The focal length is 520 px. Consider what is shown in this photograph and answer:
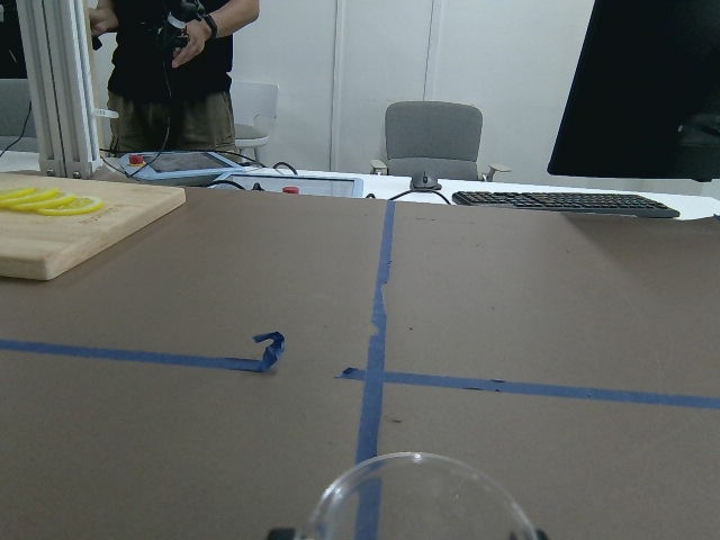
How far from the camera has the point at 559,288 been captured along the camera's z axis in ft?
1.369

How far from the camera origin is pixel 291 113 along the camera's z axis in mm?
2473

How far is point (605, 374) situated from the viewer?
0.300m

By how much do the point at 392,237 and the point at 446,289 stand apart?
5.03 inches

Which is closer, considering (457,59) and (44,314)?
(44,314)

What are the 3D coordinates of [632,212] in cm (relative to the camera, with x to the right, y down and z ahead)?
(54.7, -11.3, 104.7)

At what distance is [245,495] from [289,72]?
7.999ft

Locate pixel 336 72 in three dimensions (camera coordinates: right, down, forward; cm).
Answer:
(-11.2, -90.3, 239.9)

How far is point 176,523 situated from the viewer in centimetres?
18.8

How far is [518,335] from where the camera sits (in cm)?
33.7

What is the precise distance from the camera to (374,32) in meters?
2.333

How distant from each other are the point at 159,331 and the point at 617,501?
257mm

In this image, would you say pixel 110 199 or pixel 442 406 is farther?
pixel 110 199

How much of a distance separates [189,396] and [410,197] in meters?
0.910

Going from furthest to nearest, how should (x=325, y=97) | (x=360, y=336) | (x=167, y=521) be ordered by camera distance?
(x=325, y=97) → (x=360, y=336) → (x=167, y=521)

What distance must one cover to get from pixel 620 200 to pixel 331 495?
3.587 feet

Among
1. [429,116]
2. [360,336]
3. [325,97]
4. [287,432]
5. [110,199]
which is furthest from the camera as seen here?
[325,97]

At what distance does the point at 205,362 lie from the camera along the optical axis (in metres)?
0.287

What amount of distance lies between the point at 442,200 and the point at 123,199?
0.723m

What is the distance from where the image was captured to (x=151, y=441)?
22.7 cm

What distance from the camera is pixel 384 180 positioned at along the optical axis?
4.151 feet

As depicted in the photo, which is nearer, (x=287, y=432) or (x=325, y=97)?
(x=287, y=432)

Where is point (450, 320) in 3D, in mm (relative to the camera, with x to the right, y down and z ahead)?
(61, 35, 353)
